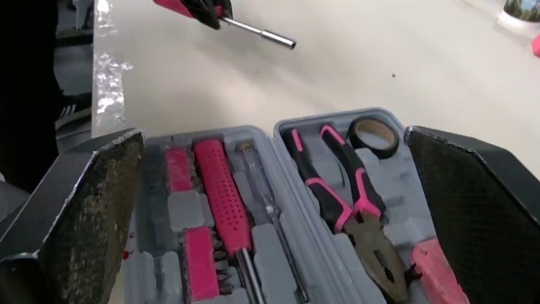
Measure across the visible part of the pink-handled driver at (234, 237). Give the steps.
Real span ≈ 1.9 cm
Endpoints: (222, 241), (250, 233)
Span in pixels = √((250 − 222)² + (241 − 233)²) = 29 px
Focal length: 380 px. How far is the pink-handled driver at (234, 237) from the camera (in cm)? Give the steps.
Distance = focal length × real span ÷ span in pixels = 380 × 1.9 ÷ 29 = 24.9 cm
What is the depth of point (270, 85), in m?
0.403
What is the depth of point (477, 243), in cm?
7.2
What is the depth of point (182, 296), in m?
0.218
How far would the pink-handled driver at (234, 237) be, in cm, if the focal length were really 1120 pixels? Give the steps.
Distance = focal length × real span ÷ span in pixels = 1120 × 1.9 ÷ 29 = 73.4 cm
